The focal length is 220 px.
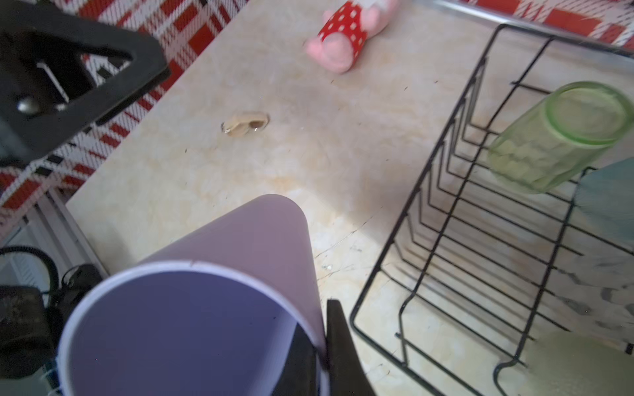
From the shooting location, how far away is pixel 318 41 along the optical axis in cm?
36.9

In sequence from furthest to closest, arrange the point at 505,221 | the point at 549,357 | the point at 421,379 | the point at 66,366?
the point at 505,221, the point at 549,357, the point at 421,379, the point at 66,366

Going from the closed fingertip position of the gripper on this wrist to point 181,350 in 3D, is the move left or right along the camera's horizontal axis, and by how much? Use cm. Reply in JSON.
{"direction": "left", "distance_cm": 6.4}

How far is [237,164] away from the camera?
0.395 metres

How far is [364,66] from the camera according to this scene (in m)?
0.402

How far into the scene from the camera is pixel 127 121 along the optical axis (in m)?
0.512

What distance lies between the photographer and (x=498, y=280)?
268 mm

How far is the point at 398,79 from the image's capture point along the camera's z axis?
38.0 centimetres

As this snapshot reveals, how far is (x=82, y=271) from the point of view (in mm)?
378

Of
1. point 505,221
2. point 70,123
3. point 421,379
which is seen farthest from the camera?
point 505,221

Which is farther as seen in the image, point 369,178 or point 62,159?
point 62,159

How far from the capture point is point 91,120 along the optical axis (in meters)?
0.116

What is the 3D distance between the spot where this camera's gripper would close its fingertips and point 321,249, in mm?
230

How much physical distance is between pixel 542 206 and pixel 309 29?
484 mm

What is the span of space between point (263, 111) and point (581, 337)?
491mm

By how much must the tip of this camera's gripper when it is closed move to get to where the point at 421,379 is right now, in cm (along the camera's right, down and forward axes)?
(7.4, 7.8, 6.8)

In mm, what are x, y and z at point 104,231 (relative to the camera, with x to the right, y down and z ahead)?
(-400, 66, 409)

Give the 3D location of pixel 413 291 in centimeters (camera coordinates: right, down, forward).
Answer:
(11.3, 11.2, 27.1)

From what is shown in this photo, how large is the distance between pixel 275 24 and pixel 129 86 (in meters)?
0.458

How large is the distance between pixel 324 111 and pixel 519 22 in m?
0.380

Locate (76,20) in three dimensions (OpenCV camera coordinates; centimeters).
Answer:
(-12.2, -8.1, 11.1)

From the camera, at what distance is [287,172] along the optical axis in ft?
1.214

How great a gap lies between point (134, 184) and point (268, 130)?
0.283 m

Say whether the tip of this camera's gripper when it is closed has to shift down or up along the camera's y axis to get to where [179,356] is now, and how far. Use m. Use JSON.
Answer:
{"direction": "down", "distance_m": 0.020}

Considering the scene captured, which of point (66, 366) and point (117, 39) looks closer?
point (66, 366)

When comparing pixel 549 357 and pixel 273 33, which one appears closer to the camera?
pixel 549 357

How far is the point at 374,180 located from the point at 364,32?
0.232m
